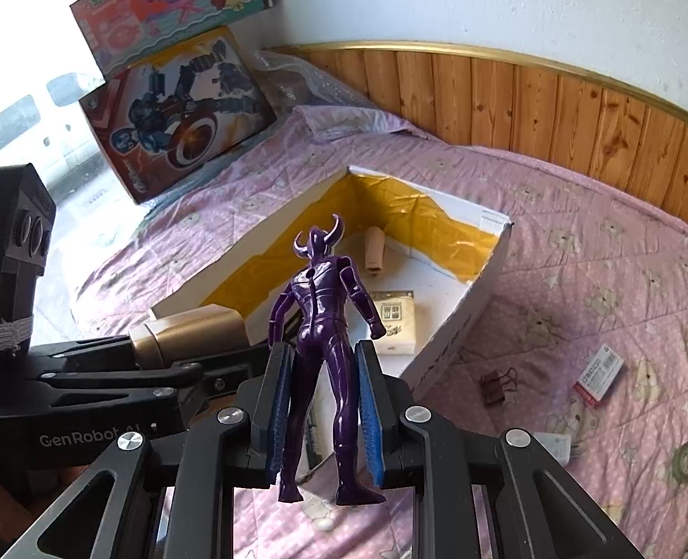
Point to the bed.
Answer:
(621, 285)

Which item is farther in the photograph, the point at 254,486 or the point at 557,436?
the point at 557,436

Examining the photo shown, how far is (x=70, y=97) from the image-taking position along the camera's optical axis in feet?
8.36

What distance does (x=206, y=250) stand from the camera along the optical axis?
537 mm

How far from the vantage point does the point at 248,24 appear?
0.74 m

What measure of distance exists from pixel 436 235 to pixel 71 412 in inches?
15.59

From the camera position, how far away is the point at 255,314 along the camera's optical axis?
40.6 centimetres

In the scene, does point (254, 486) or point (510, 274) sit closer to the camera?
point (254, 486)

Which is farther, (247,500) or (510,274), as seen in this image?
(510,274)

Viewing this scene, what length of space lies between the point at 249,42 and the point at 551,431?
105.6 centimetres

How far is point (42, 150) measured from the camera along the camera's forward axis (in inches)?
104.69

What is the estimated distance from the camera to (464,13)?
0.47 meters

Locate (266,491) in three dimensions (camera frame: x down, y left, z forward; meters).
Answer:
(0.204, 0.070, 0.266)

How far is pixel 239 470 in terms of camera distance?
65mm

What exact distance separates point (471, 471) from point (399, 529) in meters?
0.24

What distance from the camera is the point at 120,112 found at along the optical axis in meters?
0.59

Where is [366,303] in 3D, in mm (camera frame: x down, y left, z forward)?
(9, -9, 131)

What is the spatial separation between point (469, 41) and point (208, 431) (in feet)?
2.41
